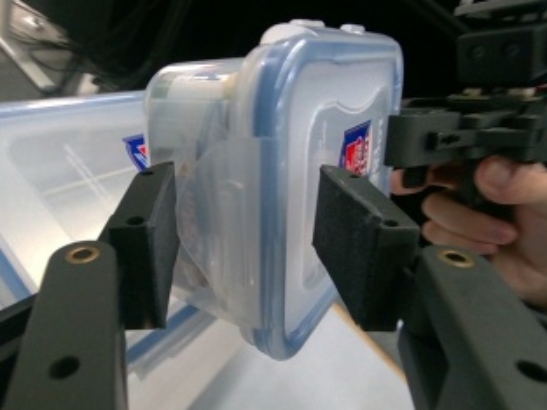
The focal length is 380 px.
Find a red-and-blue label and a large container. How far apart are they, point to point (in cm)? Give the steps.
Red-and-blue label: at (353, 152), depth ≈ 16.2 cm
Large container: at (261, 116), depth ≈ 9.9 cm
Gap in the image plane ≈ 4.6 cm
Depth gap = 16.2 − 9.9 = 6.3 cm
Total distance = √(gap in the image plane² + depth gap²) = √(4.6² + 6.3²) = 7.8 cm
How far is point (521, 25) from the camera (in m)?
0.211
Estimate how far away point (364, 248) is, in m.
0.083
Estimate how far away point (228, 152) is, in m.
0.108
